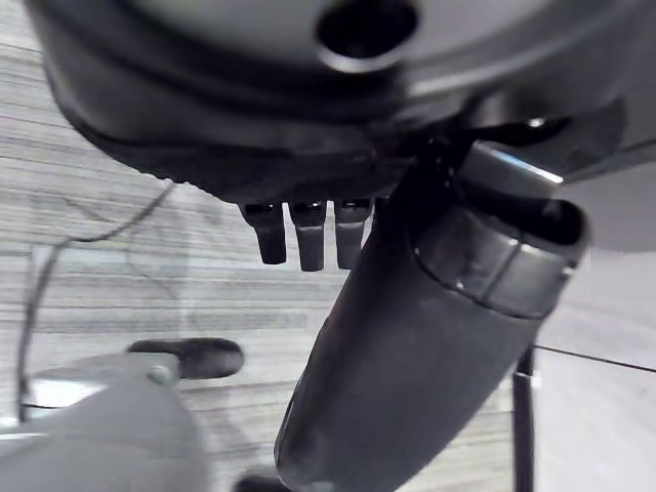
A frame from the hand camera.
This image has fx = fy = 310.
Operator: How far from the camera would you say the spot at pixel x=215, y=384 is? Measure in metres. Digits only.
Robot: 0.597
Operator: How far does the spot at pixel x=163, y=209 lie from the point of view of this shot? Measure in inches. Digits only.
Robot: 22.4
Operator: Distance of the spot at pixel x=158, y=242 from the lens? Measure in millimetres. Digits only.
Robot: 566
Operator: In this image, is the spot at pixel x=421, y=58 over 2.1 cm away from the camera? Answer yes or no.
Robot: yes
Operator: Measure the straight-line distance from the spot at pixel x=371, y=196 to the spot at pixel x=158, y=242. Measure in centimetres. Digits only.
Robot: 58.7
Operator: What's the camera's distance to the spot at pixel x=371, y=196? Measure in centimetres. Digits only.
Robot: 9.2
